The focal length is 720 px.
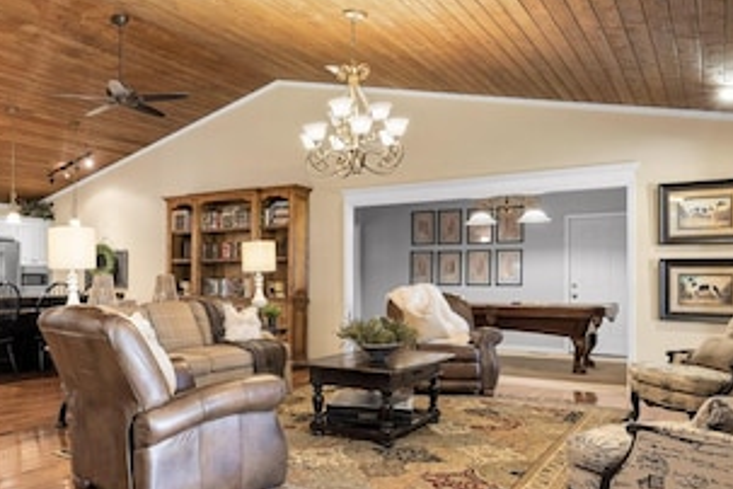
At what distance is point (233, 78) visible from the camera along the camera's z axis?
8132 mm

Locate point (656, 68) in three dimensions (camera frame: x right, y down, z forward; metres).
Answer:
(1.92, -1.19, 5.57)

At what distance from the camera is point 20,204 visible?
396 inches

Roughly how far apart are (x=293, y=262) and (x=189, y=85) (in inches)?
92.8

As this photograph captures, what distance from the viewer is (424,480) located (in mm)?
3875

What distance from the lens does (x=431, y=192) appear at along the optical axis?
820 centimetres

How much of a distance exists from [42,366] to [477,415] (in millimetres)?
4915

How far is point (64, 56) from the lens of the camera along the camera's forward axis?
20.9ft

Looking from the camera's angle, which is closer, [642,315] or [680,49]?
[680,49]

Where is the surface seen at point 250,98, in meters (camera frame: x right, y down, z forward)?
(-1.48, -1.81, 8.92)

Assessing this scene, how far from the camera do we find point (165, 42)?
21.7 ft

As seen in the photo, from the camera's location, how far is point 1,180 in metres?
9.15

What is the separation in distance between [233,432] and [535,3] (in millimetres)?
2852

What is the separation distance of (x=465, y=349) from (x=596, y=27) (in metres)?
2.94

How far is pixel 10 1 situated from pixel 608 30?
4225 millimetres

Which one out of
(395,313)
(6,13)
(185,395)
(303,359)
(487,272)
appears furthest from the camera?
(487,272)

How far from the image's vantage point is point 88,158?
9.29m

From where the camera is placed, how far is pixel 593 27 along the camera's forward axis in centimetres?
468

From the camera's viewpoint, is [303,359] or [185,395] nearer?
[185,395]

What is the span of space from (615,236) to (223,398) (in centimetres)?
862

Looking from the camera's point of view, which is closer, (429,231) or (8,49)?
(8,49)

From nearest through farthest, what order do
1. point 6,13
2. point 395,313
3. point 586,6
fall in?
point 586,6 → point 6,13 → point 395,313

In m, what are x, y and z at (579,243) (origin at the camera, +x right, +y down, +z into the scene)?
(2.87, 0.02, 11.02)
